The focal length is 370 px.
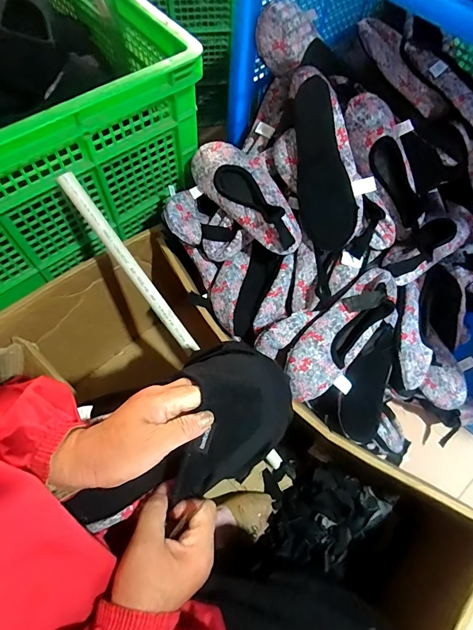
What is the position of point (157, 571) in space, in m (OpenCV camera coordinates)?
(-0.065, 0.211, 0.306)

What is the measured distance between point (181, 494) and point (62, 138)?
0.47 m

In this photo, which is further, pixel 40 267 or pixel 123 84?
pixel 40 267

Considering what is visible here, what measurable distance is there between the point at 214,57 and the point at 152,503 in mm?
1187

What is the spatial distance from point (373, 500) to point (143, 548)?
517mm

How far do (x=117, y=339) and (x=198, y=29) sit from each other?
851 millimetres

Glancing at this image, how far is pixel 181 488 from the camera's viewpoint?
344 millimetres

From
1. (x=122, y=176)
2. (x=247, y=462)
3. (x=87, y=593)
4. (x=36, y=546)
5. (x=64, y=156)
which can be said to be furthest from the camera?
(x=122, y=176)

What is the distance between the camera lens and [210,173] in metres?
0.63

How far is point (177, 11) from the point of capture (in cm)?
95.2

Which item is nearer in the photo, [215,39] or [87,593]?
[87,593]

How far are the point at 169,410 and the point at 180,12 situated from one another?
106.9 cm

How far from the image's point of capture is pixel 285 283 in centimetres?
65.1

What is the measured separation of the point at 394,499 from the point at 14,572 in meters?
0.63

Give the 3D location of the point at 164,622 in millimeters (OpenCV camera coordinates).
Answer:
(-58, 248, 299)

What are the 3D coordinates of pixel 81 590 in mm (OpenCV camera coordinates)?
(-127, 226, 304)

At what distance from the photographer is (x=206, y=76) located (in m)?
1.13

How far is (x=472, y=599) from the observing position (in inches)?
18.39

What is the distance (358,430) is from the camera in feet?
2.02

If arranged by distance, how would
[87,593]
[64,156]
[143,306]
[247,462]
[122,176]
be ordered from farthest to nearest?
[143,306] > [122,176] > [64,156] > [247,462] > [87,593]

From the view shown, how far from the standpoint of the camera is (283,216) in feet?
1.87

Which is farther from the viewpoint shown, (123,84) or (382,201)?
(382,201)

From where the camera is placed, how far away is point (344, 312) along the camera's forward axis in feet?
1.96
